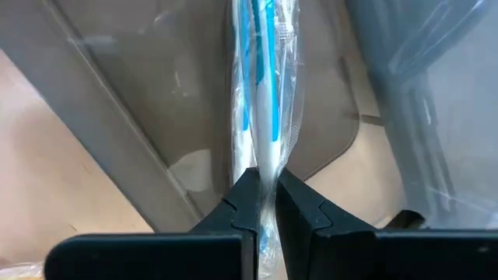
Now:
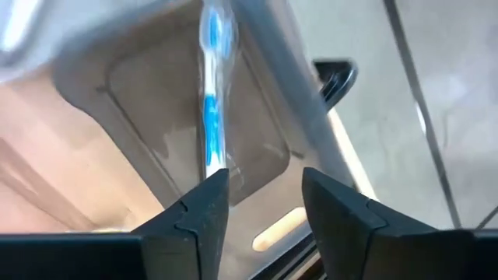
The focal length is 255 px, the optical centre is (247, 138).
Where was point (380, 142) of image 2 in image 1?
hidden
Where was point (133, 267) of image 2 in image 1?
on the gripper
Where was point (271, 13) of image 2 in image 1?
out of view
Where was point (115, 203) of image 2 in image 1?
[42, 218]
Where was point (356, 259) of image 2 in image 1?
on the gripper
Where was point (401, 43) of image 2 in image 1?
hidden
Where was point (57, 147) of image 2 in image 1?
out of view
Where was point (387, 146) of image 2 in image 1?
hidden
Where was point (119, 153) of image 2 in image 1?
[46, 118]
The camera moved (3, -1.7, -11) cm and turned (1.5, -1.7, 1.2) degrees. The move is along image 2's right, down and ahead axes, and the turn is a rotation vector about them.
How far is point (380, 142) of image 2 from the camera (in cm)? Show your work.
In image 1: hidden, so can't triangulate
Estimated depth ≈ 151.9 cm
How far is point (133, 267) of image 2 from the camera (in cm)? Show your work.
In image 1: it moves with the camera, so can't triangulate
Estimated depth ≈ 3.5 cm
